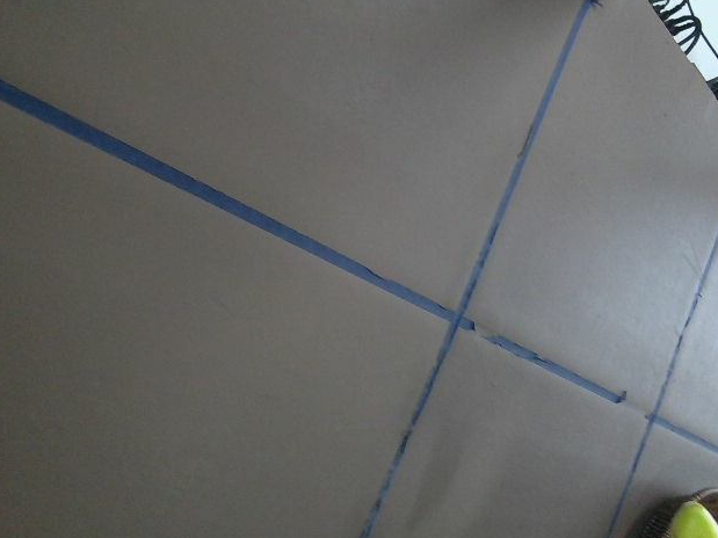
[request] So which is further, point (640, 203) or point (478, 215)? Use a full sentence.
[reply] Of point (640, 203) and point (478, 215), the more remote from the camera is point (640, 203).
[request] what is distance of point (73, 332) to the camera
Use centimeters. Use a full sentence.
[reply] In camera coordinates, point (73, 332) has a depth of 31.7 cm.
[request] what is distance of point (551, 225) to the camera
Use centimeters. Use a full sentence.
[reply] Point (551, 225) is at a depth of 53.5 cm.
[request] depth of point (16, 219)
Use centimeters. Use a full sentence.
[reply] By my estimate, point (16, 219) is 29.4 cm from the camera.
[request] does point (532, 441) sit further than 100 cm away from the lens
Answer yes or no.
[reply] No
